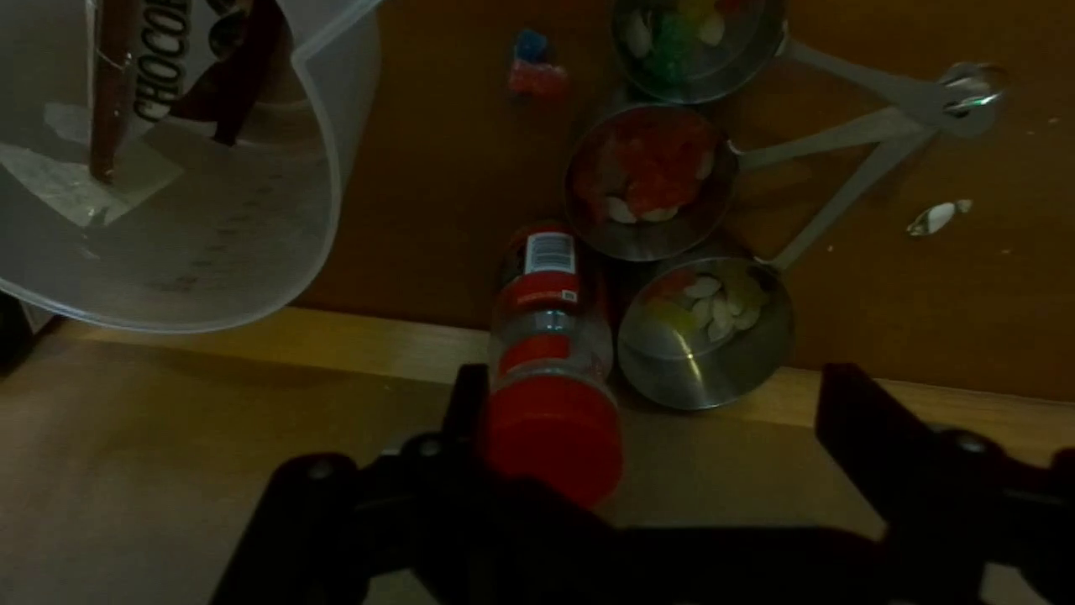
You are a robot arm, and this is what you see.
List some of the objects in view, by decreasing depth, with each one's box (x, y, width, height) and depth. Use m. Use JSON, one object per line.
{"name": "gummy candy", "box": [644, 299, 56, 39], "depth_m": 0.323}
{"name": "metal measuring cup", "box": [617, 64, 382, 346], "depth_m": 0.322}
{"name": "gummy candy", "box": [642, 268, 55, 33], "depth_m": 0.305}
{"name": "metal measuring cup", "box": [564, 89, 357, 173], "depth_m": 0.283}
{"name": "gummy candy", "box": [570, 155, 36, 69], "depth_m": 0.281}
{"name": "gummy candy", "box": [625, 176, 75, 39], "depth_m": 0.281}
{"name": "gummy candy", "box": [596, 136, 32, 56], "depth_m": 0.278}
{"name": "gummy candy", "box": [508, 60, 61, 39], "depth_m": 0.251}
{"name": "gummy candy", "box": [514, 29, 34, 34], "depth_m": 0.246}
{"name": "gummy candy", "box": [643, 13, 53, 71], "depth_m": 0.236}
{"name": "metal measuring cup", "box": [610, 0, 389, 136], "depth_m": 0.231}
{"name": "clear plastic pitcher", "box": [0, 0, 380, 333], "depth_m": 0.222}
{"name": "metal ring", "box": [944, 64, 64, 52], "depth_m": 0.222}
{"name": "red-capped plastic bottle", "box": [480, 223, 142, 285], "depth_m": 0.202}

